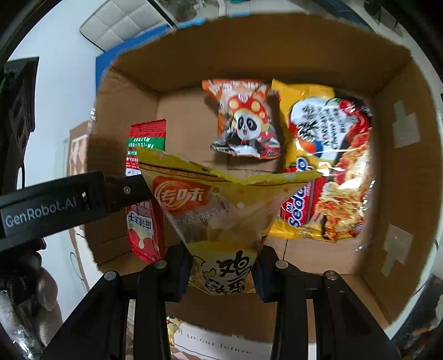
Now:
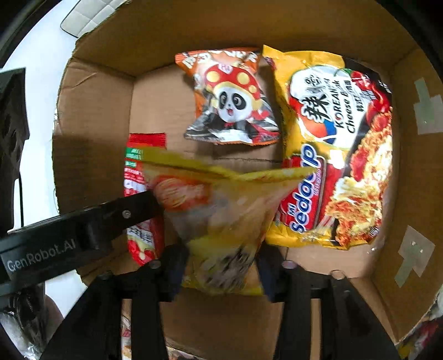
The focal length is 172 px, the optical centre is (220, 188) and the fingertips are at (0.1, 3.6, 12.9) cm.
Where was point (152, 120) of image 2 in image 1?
[176, 131]
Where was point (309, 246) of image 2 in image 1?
[303, 241]
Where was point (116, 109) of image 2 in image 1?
[143, 118]
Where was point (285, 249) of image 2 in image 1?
[284, 243]
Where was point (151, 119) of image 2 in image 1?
[175, 131]
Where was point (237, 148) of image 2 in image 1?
[248, 161]
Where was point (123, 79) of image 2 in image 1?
[151, 94]
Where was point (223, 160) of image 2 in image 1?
[236, 171]
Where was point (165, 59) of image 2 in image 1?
[191, 82]
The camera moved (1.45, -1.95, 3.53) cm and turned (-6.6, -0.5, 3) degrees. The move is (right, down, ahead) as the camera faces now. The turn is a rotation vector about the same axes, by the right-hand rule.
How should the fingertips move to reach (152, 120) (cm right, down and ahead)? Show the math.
Match in image 1: (176, 131)
Lens distortion: too large to triangulate
Depth by eye: about 16.5 cm
Right of the camera: about -7.3 cm
Down from the camera: about -7.4 cm
From the fingertips = (right, down, depth) - fingertips = (-7.3, -7.4, 16.5) - (0.1, 3.6, 12.9) = (-7.4, -11.0, 3.6) cm
Between the fingers? no
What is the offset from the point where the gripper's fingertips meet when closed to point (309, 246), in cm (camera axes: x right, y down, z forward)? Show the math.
Match in image 1: (303, 241)
Lens distortion: noticeable, but triangulation still works here
With the camera's turn undone = (303, 241) rotated by (6.6, 0.5, -3) degrees = (305, 216)
Disparity in y = 216 - 246 = -30 px
Pixels from centre = 216 - 188 = 28 px
Depth = (focal length * move down - pixels from centre * move ahead) / disparity = (172 * (-1.95) - 28 * 3.53) / (-30) = (-335.4 - 98.84) / (-30) = -434.24 / (-30) = 14.5 cm
Right of the camera: about 8.6 cm
Down from the camera: about 5.7 cm
From the fingertips = (right, down, depth) - fingertips = (8.6, 5.7, 14.5) - (0.1, 3.6, 12.9) = (8.5, 2.1, 1.6) cm
Between the fingers? no
